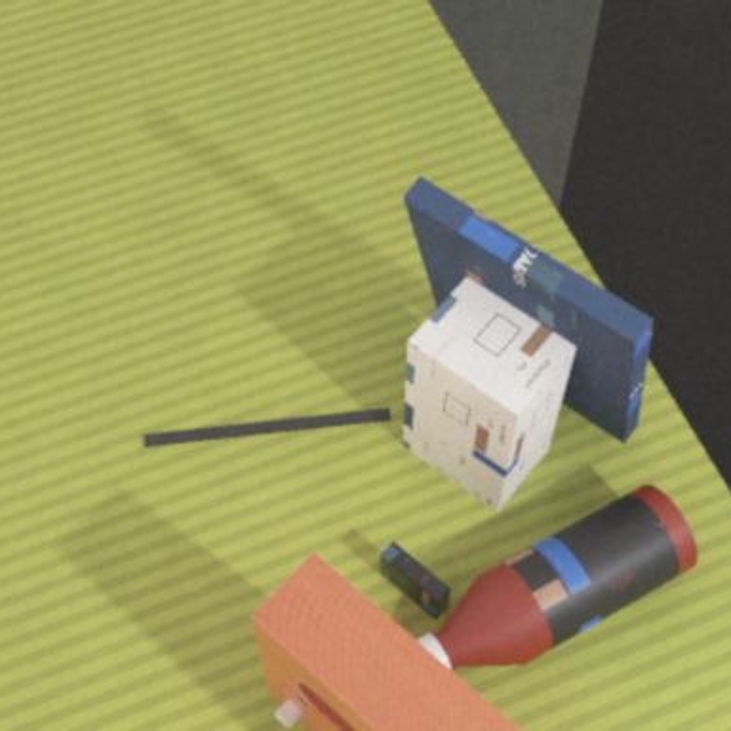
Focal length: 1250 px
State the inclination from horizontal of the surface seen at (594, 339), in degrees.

75°

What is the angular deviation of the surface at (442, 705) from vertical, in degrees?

90°

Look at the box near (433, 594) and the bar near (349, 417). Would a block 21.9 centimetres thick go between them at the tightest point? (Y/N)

N

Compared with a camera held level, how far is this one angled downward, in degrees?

60°

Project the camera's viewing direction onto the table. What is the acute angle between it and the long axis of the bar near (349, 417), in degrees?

83°

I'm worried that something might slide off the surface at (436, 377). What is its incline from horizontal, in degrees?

90°

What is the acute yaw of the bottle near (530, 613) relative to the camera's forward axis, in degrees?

61°

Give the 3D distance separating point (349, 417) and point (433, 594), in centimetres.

16.2 centimetres

